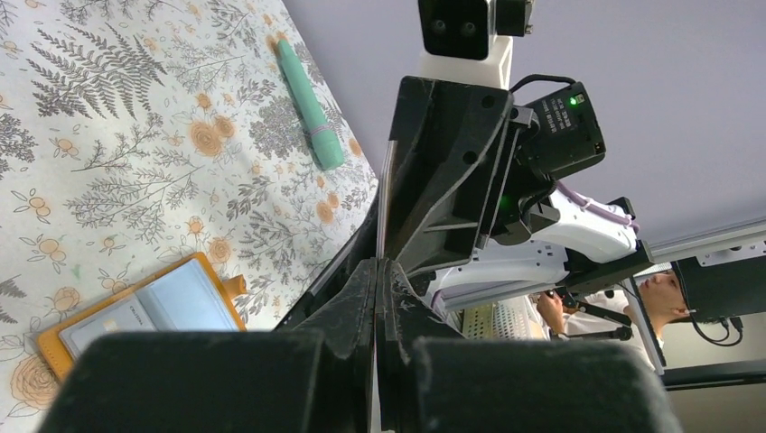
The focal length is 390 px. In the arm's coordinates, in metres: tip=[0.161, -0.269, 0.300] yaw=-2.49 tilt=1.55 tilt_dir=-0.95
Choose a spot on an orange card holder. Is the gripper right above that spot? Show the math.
Orange card holder: at (54, 351)
Spot straight below the gripper: (48, 383)
Offset right in the picture ≈ -0.008 m
Offset up in the picture ≈ 0.020 m
Picture right, in the arm's axes = (cos(yaw), sin(yaw)) = (cos(-2.49), sin(-2.49)) = (-0.795, -0.606)
Picture up, in the arm's axes = (-sin(yaw), cos(yaw)) = (0.606, -0.795)
Move = offset right * picture right + offset up * picture up = -0.008 * (-0.795, -0.606) + 0.020 * (0.606, -0.795) = (0.018, -0.011) m
New position = tip + move = (0.161, -0.269) + (0.018, -0.011) = (0.179, -0.280) m
Distance to move = sqrt(0.018^2 + (-0.011)^2) = 0.021 m
Lined up (within 0.02 m)? 0.021 >= 0.02, so no
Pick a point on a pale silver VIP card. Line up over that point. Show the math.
Pale silver VIP card: at (123, 317)
Spot straight below the gripper: (48, 383)
Offset right in the picture ≈ 0.024 m
Offset up in the picture ≈ 0.057 m
Picture right, in the arm's axes = (cos(yaw), sin(yaw)) = (cos(-2.49), sin(-2.49)) = (-0.795, -0.606)
Picture up, in the arm's axes = (-sin(yaw), cos(yaw)) = (0.606, -0.795)
Move = offset right * picture right + offset up * picture up = 0.024 * (-0.795, -0.606) + 0.057 * (0.606, -0.795) = (0.015, -0.060) m
New position = tip + move = (0.161, -0.269) + (0.015, -0.060) = (0.176, -0.329) m
Distance to move = sqrt(0.015^2 + (-0.060)^2) = 0.062 m
Lined up before moving (within 0.02 m)? 0.062 >= 0.02, so no
